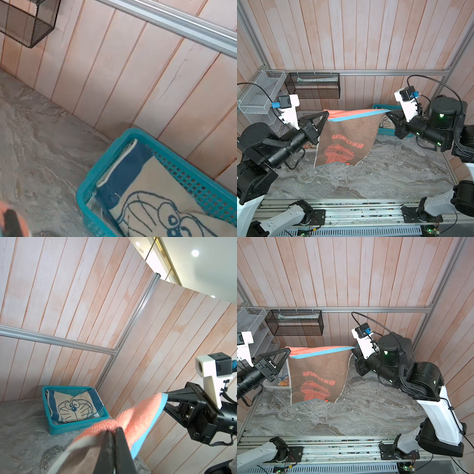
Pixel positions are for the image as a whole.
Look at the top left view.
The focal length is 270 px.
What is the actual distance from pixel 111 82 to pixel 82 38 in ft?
0.424

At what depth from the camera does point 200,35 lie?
618mm

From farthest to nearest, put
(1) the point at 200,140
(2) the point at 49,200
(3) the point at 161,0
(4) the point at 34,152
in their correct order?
(1) the point at 200,140, (4) the point at 34,152, (2) the point at 49,200, (3) the point at 161,0

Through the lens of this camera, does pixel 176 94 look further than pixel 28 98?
No

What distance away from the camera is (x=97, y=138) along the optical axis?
32.58 inches

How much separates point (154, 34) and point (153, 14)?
0.047 meters

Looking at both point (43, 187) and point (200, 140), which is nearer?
point (43, 187)

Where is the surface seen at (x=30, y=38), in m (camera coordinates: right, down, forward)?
(-0.184, -0.165, 0.592)

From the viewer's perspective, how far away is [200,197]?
751 mm

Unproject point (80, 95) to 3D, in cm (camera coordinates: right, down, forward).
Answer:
(-10.2, -5.9, 81.2)

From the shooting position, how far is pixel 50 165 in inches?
28.17

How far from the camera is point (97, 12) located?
2.151ft

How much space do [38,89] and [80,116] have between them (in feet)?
0.497

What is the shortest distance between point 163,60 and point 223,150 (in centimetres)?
23.0

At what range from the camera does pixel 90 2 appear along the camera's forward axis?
0.645 m

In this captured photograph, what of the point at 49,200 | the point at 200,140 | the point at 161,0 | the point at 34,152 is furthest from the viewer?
the point at 200,140

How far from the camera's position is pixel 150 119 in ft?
2.576

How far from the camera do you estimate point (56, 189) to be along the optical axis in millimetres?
686

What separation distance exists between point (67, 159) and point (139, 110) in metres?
0.215

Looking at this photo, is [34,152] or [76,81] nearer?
[34,152]

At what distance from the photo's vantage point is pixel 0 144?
0.687m

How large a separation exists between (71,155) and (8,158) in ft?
0.547

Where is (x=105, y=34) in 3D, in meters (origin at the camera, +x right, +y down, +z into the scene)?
(-0.026, -0.186, 0.684)
